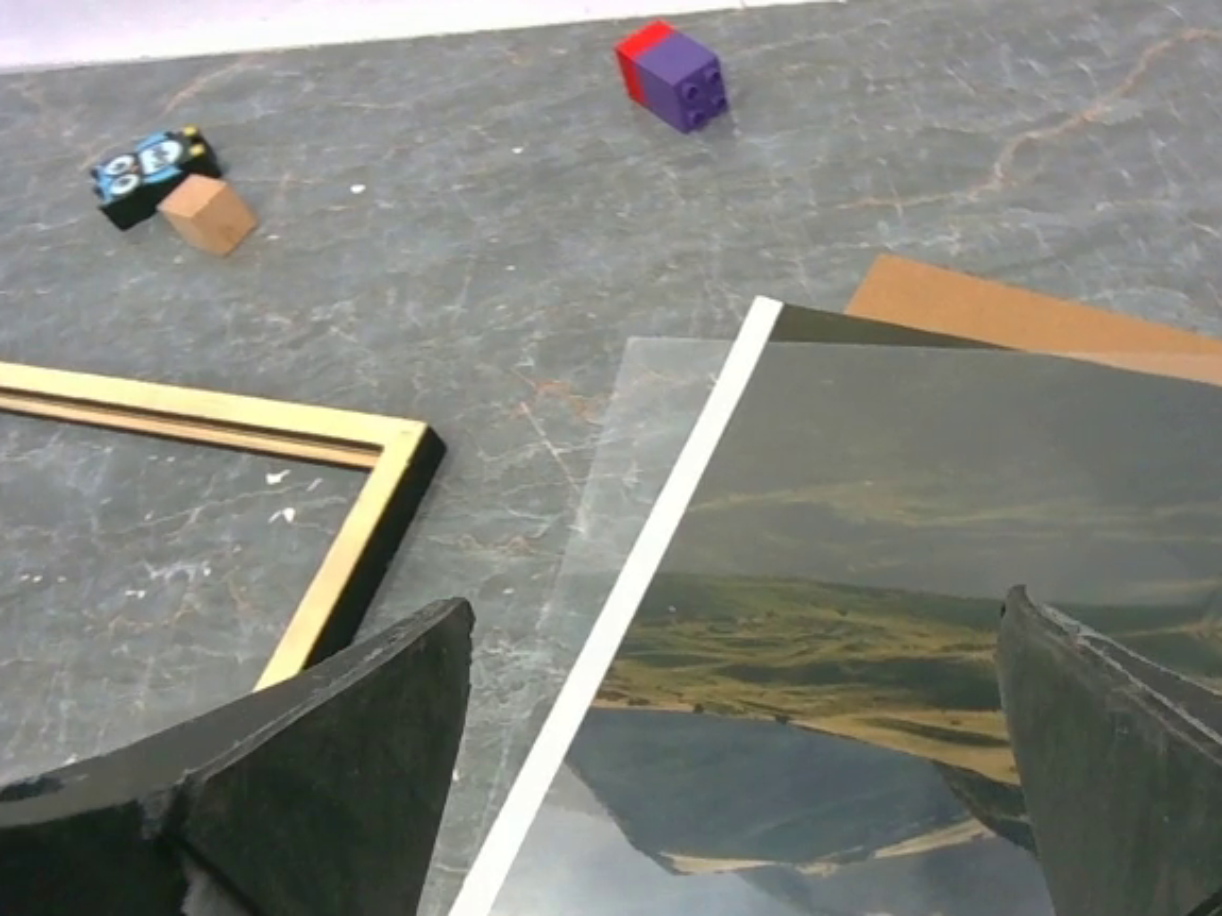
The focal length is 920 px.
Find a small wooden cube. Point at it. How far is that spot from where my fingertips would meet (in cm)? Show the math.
Where the fingertips would meet: at (731, 616), depth ≈ 15.0 cm
Small wooden cube: at (209, 213), depth ≈ 50.8 cm
Ahead = object depth - fingertip depth = 50.8 - 15.0 = 35.8 cm
Right of the fingertips ≈ -29.5 cm
Down from the fingertips ≈ -18.4 cm
Straight-line distance = √(ahead² + right² + down²) = √(35.8² + (-29.5)² + (-18.4)²) = 49.9 cm
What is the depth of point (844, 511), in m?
0.361
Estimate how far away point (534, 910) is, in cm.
30.3
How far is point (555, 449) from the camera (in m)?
0.406
